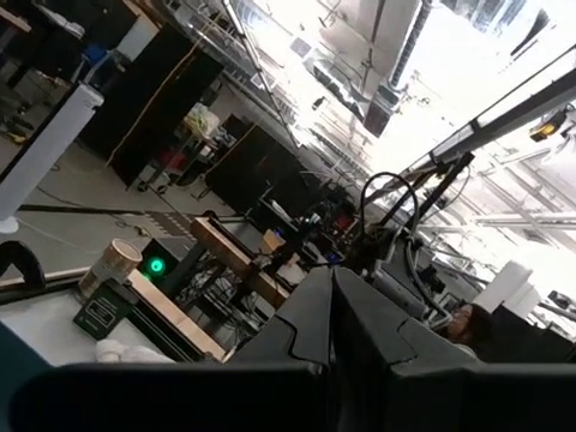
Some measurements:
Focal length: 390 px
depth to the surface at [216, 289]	2.93 meters.
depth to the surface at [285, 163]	4.94 meters.
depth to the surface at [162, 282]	2.15 meters.
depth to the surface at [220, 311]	2.82 meters.
